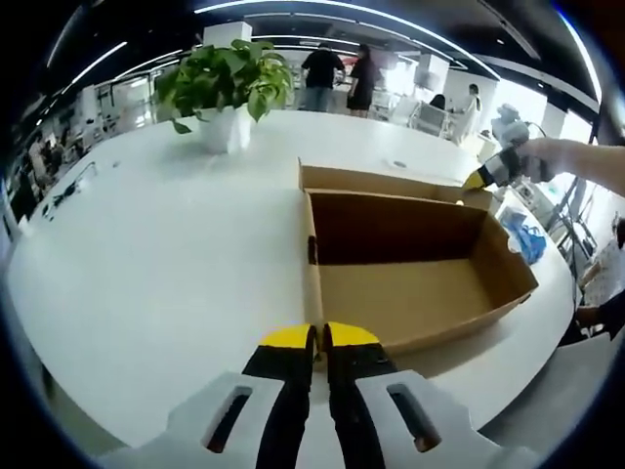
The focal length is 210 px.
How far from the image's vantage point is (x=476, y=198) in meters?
0.283

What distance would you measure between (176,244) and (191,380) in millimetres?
188

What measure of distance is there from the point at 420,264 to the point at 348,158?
342 millimetres

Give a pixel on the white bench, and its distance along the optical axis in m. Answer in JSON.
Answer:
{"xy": [145, 254], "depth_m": 0.221}

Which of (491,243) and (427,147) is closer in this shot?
(491,243)

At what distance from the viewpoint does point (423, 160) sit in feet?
1.992

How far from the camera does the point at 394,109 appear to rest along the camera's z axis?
2129 millimetres

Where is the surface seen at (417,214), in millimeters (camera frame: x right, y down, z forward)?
(120, -22, 233)

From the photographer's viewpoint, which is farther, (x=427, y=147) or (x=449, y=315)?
(x=427, y=147)

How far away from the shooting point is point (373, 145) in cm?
62.8

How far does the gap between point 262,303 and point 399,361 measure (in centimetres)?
15.9

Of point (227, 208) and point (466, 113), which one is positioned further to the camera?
point (466, 113)

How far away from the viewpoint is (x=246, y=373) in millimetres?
60

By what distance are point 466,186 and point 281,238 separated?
33.3cm

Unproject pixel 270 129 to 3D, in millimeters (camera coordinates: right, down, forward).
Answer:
(-168, -355, 633)

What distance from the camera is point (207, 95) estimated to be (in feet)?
1.021

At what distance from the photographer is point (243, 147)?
0.496 meters

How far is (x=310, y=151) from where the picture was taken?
1.666 ft

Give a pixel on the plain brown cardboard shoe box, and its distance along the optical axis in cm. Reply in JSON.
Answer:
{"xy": [409, 259], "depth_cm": 27.2}
